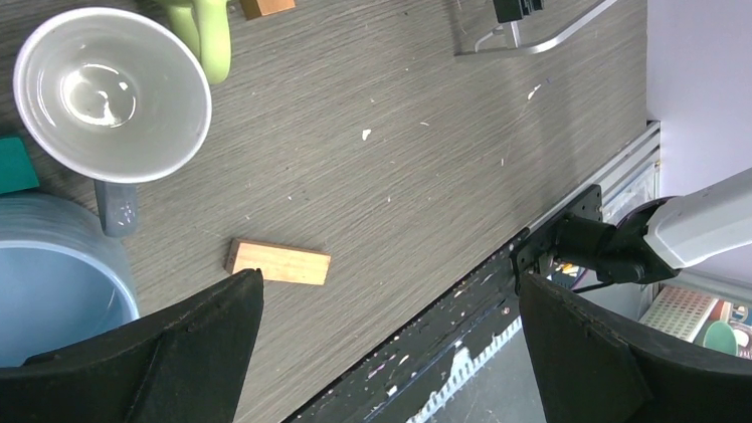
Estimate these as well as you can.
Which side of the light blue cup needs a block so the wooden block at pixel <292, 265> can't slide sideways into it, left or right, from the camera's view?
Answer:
Right.
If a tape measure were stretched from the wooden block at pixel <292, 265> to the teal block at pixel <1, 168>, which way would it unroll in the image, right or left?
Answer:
Left.
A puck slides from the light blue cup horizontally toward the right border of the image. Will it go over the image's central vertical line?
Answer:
Yes.
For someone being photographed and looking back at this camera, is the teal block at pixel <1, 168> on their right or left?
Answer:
Right.
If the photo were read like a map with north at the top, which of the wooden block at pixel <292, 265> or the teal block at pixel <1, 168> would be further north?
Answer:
The teal block.
